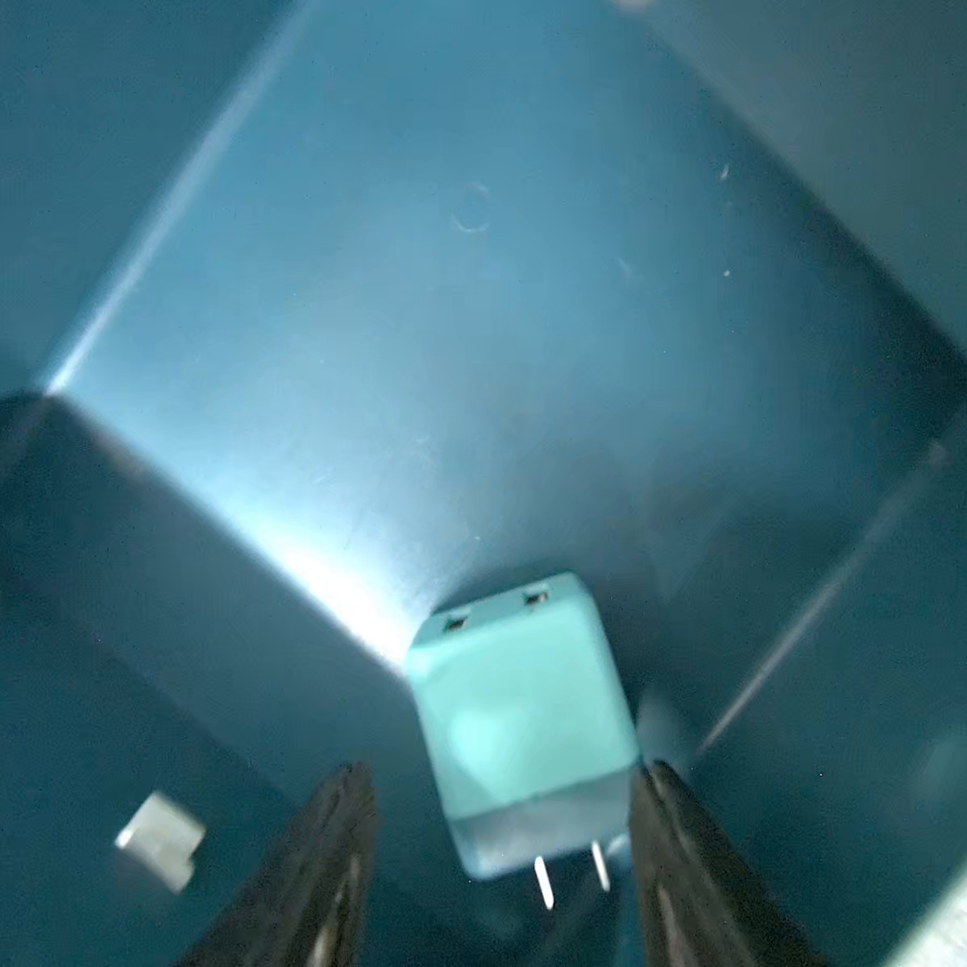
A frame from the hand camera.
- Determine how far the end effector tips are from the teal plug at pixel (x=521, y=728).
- 0.013 m
